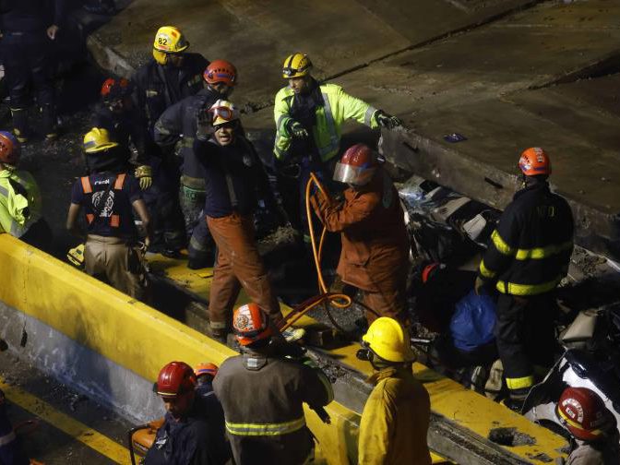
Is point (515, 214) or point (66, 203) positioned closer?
point (515, 214)

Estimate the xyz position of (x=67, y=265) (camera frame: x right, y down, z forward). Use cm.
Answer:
(-191, 26, 1814)

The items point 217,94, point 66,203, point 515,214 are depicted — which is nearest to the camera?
point 515,214

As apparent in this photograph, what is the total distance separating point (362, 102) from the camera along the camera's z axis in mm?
19344

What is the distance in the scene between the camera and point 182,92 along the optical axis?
842 inches

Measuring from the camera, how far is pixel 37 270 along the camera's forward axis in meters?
18.3

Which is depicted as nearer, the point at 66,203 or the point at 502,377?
the point at 502,377

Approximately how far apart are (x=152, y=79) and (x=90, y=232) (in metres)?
3.66

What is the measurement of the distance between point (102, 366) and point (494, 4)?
983 centimetres

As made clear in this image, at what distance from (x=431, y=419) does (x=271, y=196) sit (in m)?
3.61

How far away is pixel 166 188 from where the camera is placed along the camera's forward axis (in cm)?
2062

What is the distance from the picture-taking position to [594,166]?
1881 cm

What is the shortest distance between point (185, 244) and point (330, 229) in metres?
4.72

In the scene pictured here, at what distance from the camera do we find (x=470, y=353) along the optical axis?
56.4 feet

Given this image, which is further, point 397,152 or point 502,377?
point 397,152

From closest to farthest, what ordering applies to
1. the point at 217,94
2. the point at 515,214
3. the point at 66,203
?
the point at 515,214, the point at 217,94, the point at 66,203

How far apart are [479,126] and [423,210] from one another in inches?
35.1

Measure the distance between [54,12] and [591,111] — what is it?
8.12 m

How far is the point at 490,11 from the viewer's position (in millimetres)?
25907

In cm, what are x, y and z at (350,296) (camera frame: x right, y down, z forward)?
(32, 51, 1823)

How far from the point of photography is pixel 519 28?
82.2 feet

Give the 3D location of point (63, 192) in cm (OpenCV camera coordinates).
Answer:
(-253, -41, 2358)

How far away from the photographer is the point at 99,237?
18202 millimetres
